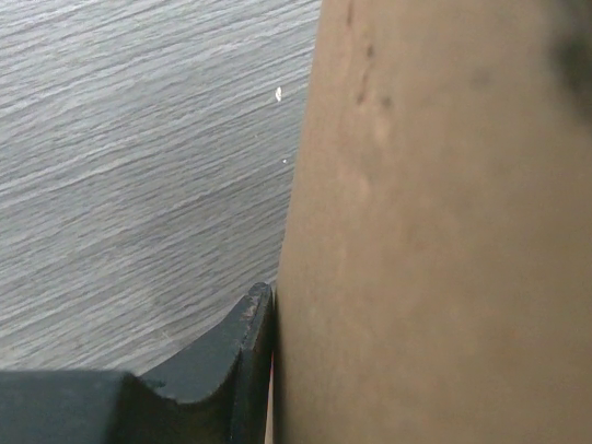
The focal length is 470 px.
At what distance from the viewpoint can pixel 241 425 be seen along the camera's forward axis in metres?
0.07

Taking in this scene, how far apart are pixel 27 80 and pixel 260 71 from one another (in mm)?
86

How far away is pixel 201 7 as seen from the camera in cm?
19.1

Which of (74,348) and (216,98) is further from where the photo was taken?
(216,98)

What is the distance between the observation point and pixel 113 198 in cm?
17.4

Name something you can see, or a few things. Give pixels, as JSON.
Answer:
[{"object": "cardboard", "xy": [492, 245]}]

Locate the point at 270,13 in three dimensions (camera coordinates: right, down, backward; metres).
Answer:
(-0.010, -0.087, -0.200)

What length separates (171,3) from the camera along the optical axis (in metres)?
0.19

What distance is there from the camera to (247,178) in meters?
0.19

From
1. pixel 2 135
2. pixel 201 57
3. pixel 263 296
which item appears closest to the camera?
pixel 263 296

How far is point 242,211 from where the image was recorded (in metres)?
0.19

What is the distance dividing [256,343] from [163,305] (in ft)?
0.29

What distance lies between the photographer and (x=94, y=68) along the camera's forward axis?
0.579 feet

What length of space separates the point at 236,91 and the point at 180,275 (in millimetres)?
77

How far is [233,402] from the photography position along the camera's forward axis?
0.07 metres

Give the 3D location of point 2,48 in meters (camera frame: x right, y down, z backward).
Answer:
(-0.103, -0.061, -0.168)

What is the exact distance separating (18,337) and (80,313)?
21 millimetres

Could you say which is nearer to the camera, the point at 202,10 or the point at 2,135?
the point at 2,135
